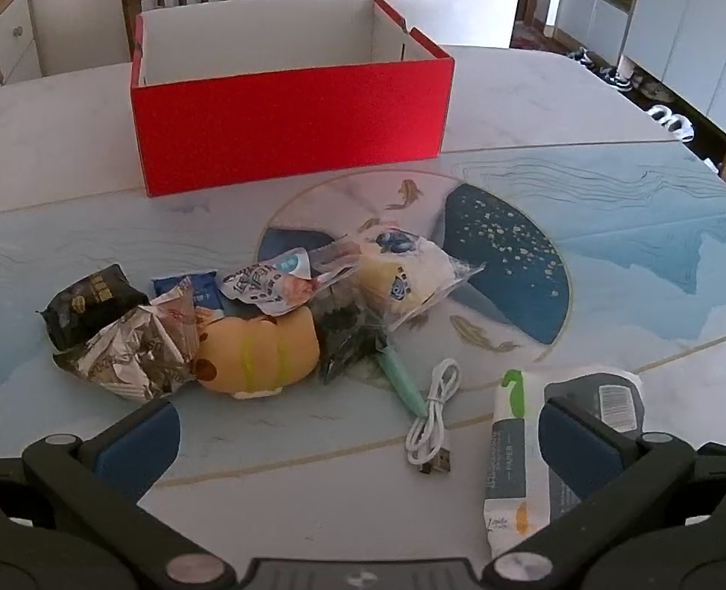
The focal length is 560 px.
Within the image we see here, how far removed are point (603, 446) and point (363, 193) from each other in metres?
0.407

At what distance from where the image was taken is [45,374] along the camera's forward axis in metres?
0.330

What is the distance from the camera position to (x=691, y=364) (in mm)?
375

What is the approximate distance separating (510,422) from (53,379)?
290 mm

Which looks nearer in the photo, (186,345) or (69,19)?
(186,345)

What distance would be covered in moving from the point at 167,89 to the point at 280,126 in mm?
103

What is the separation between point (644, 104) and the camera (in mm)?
2407

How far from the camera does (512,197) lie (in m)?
0.504

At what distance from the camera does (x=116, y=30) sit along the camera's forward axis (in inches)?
45.72

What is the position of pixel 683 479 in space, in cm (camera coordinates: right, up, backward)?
(5.4, -3.2, -8.0)

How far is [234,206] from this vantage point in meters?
0.465

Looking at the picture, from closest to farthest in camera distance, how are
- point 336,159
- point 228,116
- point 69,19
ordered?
point 228,116 → point 336,159 → point 69,19

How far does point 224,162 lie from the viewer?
465 mm

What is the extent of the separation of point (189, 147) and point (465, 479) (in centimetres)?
33.5

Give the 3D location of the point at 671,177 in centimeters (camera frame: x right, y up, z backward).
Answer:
(35.7, 13.2, -56.5)

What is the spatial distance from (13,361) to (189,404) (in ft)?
0.457

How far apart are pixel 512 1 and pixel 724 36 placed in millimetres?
1226

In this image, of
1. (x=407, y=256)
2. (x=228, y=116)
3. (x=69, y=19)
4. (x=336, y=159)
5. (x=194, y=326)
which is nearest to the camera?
(x=194, y=326)

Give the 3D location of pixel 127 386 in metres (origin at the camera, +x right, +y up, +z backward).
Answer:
(-0.131, -0.052, -0.290)

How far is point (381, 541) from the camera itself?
278mm

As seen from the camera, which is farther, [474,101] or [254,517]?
[474,101]

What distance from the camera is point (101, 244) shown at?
0.421 m

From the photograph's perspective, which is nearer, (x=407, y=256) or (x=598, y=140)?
(x=407, y=256)
